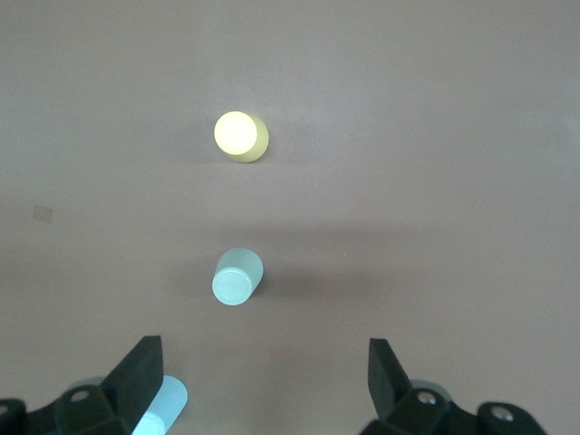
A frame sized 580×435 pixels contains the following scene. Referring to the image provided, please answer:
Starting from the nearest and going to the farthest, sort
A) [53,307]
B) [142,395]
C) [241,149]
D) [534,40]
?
[142,395] → [241,149] → [534,40] → [53,307]

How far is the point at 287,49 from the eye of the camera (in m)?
0.521

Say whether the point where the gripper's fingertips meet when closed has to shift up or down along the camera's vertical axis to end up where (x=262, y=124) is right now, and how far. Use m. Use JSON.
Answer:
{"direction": "up", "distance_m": 0.198}

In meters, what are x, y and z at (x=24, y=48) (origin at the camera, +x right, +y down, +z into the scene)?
(-0.403, -0.257, 0.525)

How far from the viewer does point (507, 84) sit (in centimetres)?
52.5

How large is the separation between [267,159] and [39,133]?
36.0cm

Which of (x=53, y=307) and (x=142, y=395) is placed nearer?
(x=142, y=395)

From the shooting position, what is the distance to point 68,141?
0.545 m

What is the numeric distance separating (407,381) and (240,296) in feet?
1.312

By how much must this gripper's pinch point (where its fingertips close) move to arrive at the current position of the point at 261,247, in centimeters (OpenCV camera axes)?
(-3.9, -1.3, 40.4)

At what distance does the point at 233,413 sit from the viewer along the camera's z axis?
0.614 meters

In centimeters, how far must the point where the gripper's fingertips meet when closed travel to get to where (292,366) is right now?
47.6

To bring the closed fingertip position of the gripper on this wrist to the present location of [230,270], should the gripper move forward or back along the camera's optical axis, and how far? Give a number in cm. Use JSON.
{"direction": "forward", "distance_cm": 32.5}

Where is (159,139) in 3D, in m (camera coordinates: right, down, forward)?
(-0.207, -0.124, 0.543)

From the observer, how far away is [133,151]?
1.793 feet

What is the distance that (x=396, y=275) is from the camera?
572 mm

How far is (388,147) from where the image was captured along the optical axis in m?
0.541

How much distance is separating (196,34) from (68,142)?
261 millimetres

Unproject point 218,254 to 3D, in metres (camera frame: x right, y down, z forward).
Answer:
(-0.119, 0.057, 0.570)

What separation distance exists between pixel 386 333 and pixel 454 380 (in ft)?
0.485

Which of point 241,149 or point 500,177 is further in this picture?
point 500,177

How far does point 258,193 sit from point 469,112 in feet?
1.139

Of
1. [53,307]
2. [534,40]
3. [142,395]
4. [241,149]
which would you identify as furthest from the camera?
[53,307]

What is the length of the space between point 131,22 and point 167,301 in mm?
437

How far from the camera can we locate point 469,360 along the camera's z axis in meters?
0.592

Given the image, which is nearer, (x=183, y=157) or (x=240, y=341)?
(x=183, y=157)

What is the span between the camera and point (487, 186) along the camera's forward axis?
54.8cm
